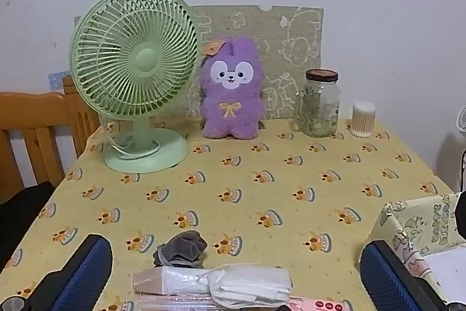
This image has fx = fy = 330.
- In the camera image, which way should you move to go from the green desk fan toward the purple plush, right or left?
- Right
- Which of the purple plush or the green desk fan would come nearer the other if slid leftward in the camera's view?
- The purple plush
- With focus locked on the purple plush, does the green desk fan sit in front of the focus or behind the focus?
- In front of the focus
